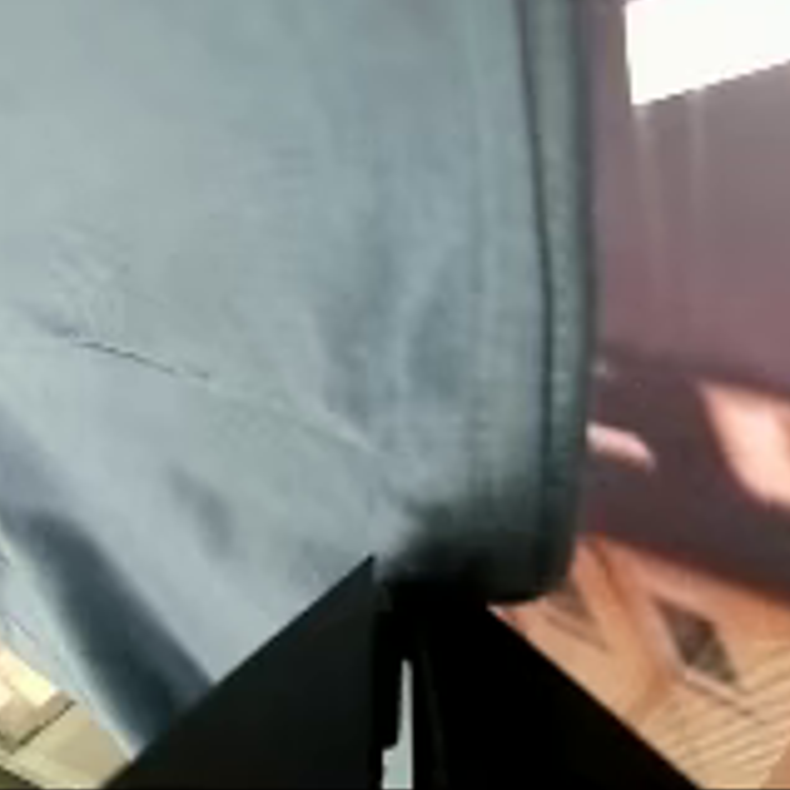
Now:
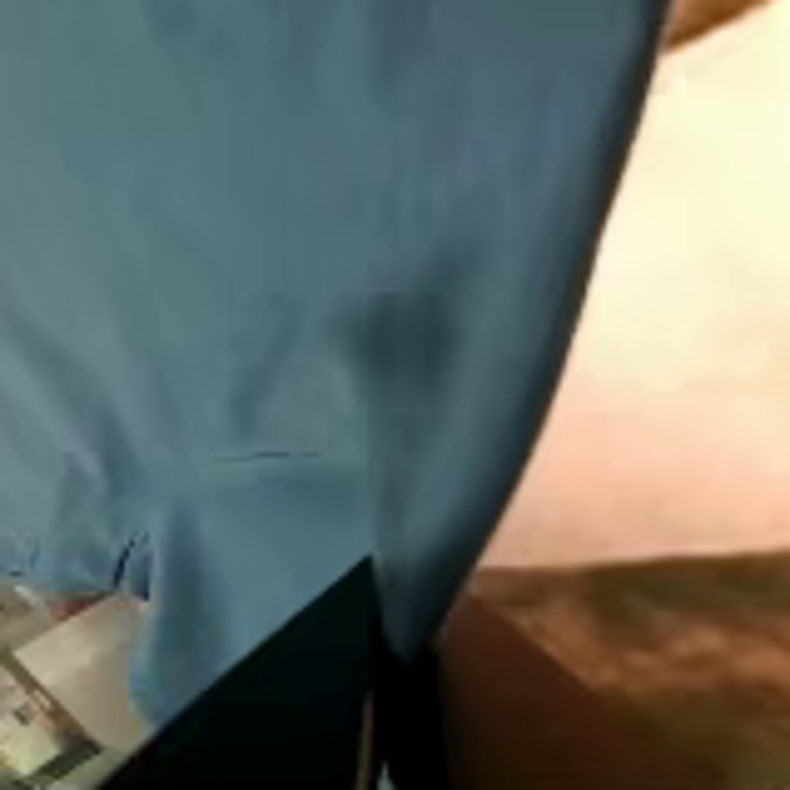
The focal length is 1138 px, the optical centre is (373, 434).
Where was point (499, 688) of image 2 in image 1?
on the gripper
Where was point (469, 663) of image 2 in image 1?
on the gripper
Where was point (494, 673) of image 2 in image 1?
on the gripper
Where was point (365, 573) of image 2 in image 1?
on the gripper
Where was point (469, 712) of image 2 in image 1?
on the gripper
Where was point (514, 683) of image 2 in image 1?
on the gripper
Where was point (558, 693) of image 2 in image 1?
on the gripper
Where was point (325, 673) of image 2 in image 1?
on the gripper
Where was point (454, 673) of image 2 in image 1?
on the gripper
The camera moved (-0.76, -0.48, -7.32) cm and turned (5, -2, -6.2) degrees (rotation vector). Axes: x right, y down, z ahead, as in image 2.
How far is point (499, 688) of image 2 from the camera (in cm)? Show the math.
Same point in image 1: it moves with the camera, so can't triangulate
Estimated depth ≈ 12.0 cm
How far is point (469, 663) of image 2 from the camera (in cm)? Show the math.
Same point in image 1: it moves with the camera, so can't triangulate
Estimated depth ≈ 12.7 cm
